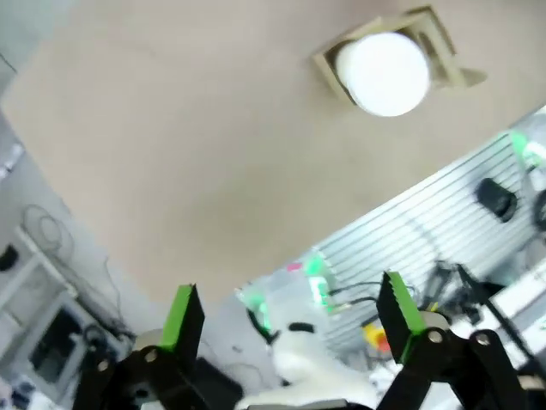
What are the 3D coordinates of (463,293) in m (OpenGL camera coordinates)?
(0.588, -0.271, -0.811)

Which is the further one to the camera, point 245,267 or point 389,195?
point 245,267

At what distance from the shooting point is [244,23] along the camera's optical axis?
0.410m

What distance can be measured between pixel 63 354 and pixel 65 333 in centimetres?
16.0

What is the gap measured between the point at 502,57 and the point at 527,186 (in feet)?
1.468

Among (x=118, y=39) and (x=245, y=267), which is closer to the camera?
(x=118, y=39)

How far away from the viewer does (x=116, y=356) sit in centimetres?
177.3

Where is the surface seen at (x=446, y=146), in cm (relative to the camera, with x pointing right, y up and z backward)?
(31.0, 10.5, -49.1)

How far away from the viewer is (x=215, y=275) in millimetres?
591

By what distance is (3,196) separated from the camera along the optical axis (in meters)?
1.458

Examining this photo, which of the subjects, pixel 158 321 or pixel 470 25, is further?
pixel 158 321

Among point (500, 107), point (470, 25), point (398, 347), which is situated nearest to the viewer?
point (398, 347)

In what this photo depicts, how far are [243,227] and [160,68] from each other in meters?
0.304

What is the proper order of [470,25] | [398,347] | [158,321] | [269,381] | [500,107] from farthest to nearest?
[269,381]
[158,321]
[500,107]
[470,25]
[398,347]

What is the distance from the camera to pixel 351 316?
0.828m

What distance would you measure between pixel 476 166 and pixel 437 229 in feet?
0.631

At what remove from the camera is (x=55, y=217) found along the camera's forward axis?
153.3cm

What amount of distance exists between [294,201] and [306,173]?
5.3 centimetres

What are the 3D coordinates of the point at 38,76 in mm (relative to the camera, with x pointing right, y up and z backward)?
(-428, 238, -418)

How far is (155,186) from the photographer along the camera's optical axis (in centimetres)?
51.4

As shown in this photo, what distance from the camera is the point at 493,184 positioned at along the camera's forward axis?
2.103ft

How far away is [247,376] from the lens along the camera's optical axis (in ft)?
6.768

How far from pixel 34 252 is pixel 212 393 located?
4.901ft
